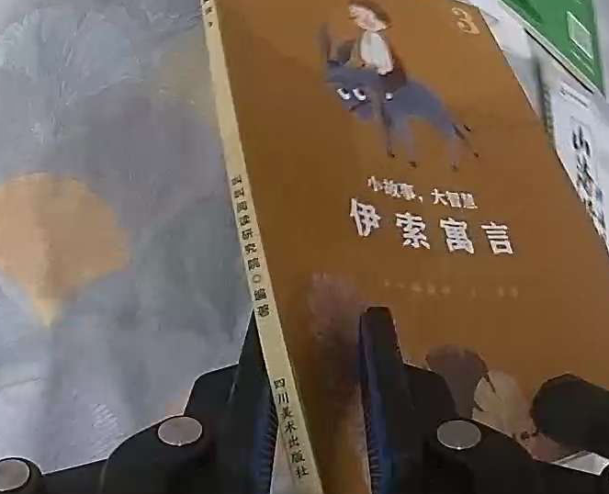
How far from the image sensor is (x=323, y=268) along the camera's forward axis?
0.141 metres

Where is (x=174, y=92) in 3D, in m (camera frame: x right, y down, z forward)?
(-0.049, -0.056, 0.199)

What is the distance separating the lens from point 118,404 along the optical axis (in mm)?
172

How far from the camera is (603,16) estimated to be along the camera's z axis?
42.1 centimetres

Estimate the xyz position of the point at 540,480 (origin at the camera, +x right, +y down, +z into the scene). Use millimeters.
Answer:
(32, 34, 70)

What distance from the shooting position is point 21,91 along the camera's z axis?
169 mm

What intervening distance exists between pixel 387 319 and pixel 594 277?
0.390 feet

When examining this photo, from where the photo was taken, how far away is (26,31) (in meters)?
0.171

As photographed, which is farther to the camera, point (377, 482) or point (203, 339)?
point (203, 339)

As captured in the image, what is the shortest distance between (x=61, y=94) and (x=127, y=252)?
5.9 cm

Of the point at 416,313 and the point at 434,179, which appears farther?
the point at 434,179

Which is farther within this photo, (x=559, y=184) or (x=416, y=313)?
(x=559, y=184)

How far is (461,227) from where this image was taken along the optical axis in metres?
0.182

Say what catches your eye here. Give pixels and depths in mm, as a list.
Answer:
- brown book [401, 155]: 185 mm

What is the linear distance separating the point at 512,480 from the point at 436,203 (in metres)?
0.121

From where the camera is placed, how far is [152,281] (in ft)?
0.609

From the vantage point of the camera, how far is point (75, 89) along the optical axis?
17.9 centimetres

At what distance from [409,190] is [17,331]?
0.132 m
